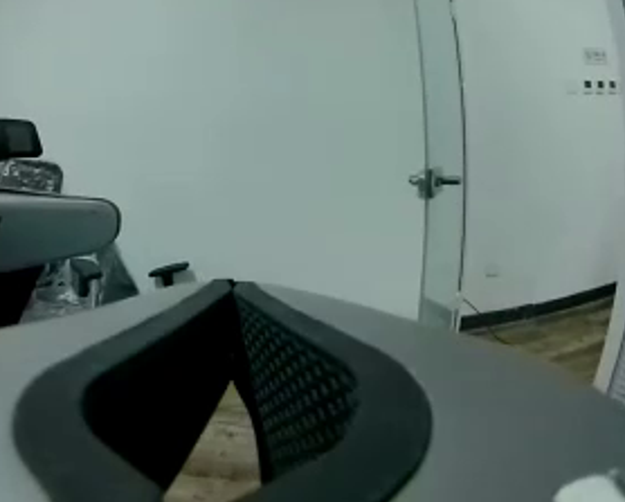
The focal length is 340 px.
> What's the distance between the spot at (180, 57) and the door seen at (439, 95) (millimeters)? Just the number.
1279
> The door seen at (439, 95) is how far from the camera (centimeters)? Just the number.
145.3
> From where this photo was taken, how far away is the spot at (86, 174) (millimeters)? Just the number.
1503
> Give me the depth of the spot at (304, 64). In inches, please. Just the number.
57.9
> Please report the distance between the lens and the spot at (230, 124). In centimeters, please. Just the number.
151.8
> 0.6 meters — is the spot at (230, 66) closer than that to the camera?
No
